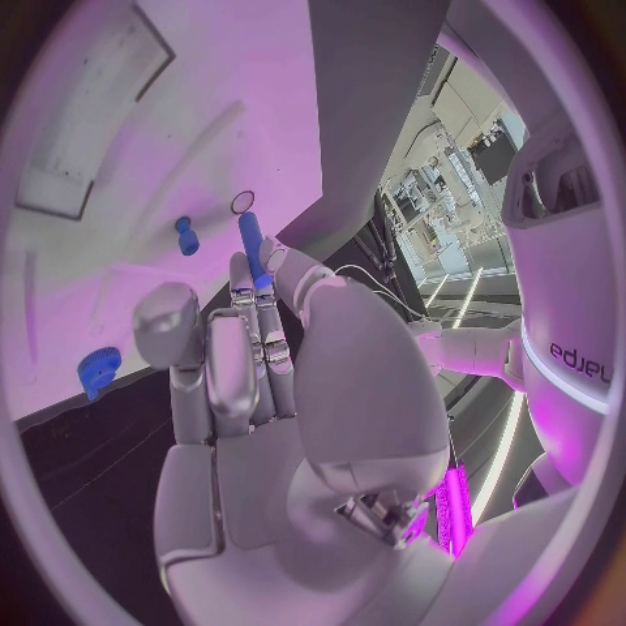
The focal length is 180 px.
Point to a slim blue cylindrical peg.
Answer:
[251, 249]

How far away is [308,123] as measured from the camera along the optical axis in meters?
0.106

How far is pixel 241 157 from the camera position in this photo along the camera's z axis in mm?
97

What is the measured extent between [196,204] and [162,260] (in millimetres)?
51

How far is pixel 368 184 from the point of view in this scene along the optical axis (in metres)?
0.292

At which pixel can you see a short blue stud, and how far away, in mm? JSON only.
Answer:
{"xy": [188, 235], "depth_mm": 97}

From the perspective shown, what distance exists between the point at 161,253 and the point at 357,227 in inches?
21.83

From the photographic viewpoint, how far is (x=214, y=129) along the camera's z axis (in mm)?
69

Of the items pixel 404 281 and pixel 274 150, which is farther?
pixel 404 281

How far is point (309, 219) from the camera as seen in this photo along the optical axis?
0.262 m

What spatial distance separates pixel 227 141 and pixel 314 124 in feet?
0.238

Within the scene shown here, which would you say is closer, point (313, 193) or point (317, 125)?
point (317, 125)

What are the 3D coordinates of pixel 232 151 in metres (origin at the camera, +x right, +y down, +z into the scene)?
(-0.047, -0.082, 0.089)

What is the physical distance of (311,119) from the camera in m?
0.104

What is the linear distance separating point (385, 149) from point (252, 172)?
0.709 ft

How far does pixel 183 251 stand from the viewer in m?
0.096

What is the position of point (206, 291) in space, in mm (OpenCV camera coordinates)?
(-135, -22, 216)

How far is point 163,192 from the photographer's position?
7.3 cm
